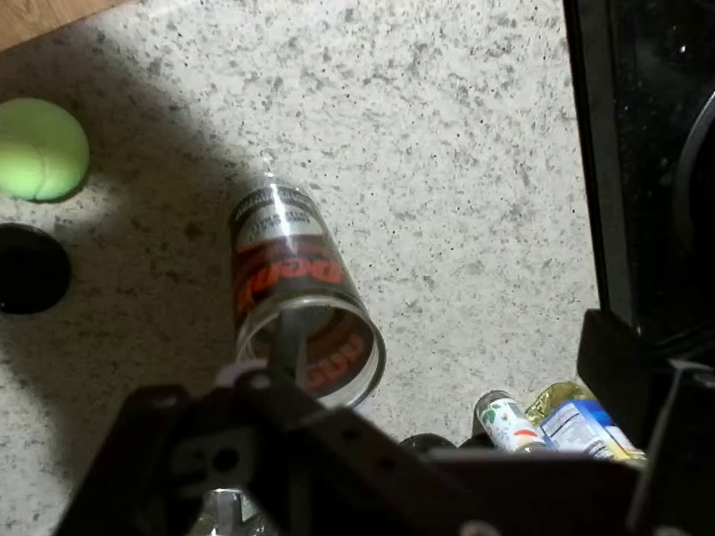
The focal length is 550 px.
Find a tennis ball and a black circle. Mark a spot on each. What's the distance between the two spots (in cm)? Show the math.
Tennis ball: at (32, 150), depth ≈ 34.5 cm
Black circle: at (16, 263), depth ≈ 42.9 cm
Difference in the image plane ≈ 9.2 cm
Depth difference = 42.9 − 34.5 = 8.4 cm
Distance = √(difference in the image plane² + depth difference²) = √(9.2² + 8.4²) = 12.5 cm
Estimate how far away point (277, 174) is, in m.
0.452
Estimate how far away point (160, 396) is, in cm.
10.8
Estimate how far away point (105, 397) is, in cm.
51.1
